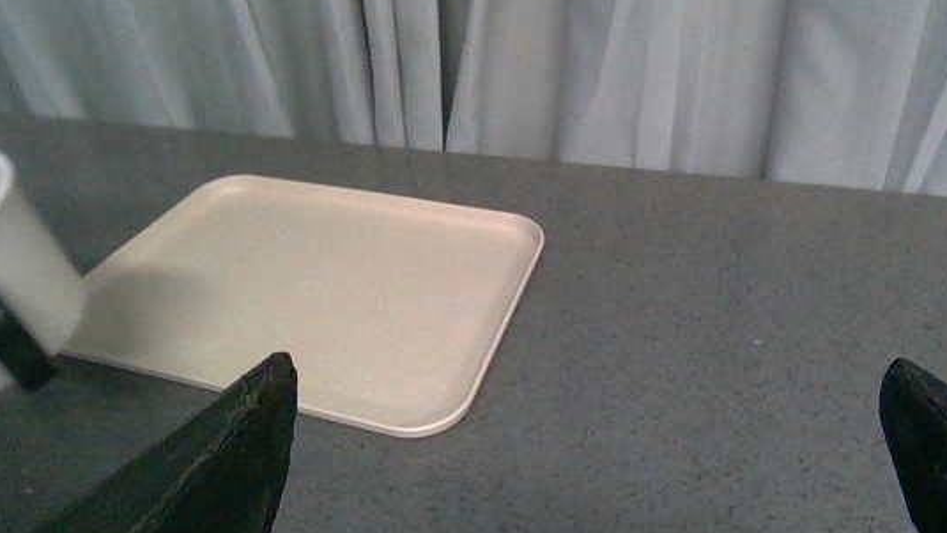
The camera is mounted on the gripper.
### How far is the mug beyond where the jaws currently end, along the gripper axis, in cm?
Roughly 18.6cm ahead of the tips.

### Is the mug located on the left relative to the gripper in this image? (yes/no)
Yes.

